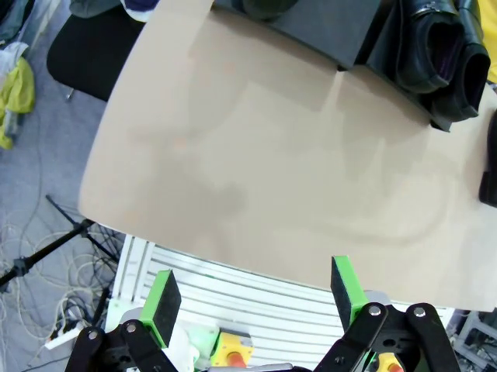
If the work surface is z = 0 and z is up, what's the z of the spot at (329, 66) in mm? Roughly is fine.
0
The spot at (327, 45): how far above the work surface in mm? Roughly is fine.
64
